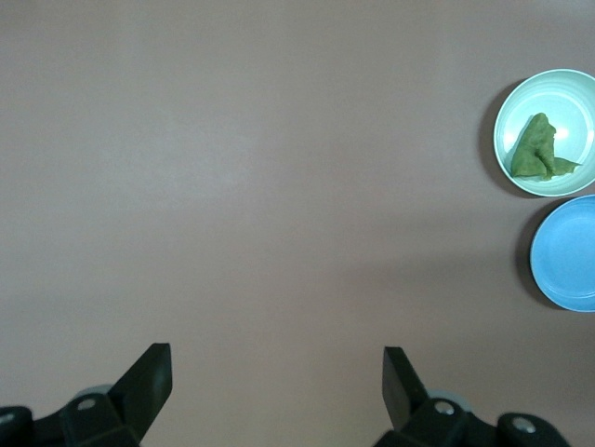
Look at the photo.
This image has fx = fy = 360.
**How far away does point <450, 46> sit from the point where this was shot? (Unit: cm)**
58.1 centimetres.

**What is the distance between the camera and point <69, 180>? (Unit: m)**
0.614 metres.

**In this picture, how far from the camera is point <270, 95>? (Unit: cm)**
59.4 centimetres.

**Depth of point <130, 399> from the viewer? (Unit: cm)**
11.7 centimetres.

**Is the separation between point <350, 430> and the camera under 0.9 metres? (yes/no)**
Yes.

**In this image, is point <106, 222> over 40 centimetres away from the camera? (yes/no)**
Yes.

